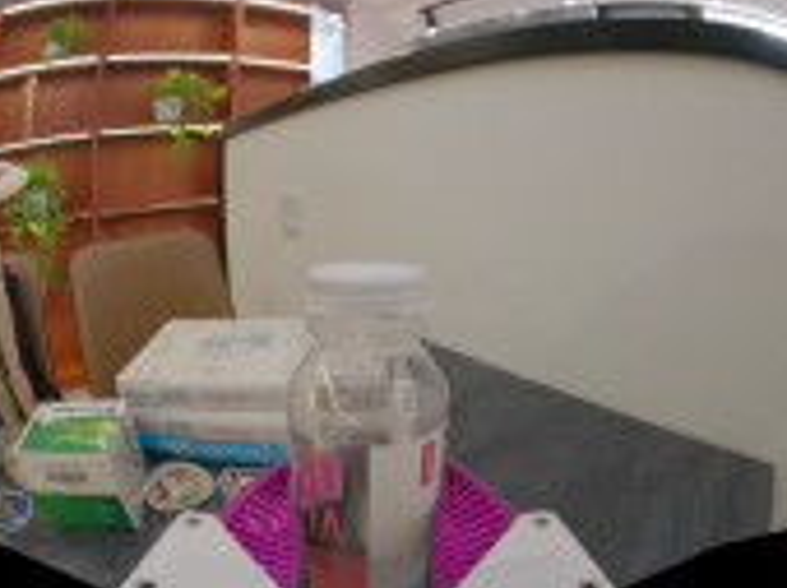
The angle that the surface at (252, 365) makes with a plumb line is 89 degrees.
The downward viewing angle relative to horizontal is 15 degrees.
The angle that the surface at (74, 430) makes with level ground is 3 degrees.
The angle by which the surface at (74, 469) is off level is 90 degrees.
